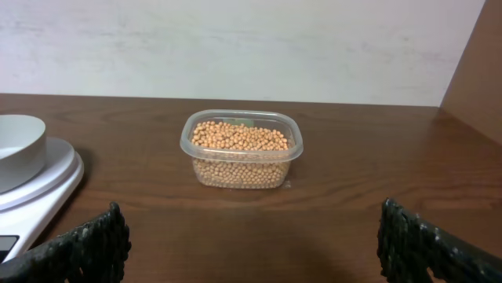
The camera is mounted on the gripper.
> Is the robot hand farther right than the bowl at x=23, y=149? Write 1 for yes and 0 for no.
1
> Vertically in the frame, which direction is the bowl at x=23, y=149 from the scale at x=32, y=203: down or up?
Up
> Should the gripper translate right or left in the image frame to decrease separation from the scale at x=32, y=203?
Left
